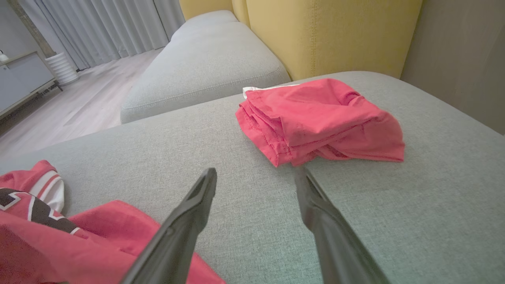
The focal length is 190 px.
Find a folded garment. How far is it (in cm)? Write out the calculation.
Position in the image: (316, 114)
Edges: (239, 124), (395, 118)
Size in pixels = √((395 - 239)² + (124 - 118)²) = 156 px
Physical size ≈ 16.7 cm
Depth = focal length · physical size / size in pixels = 190 · 16.7 / 156 = 20.3 cm
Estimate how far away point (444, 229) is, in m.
0.152
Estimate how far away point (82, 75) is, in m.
2.838
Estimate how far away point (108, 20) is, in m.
2.854
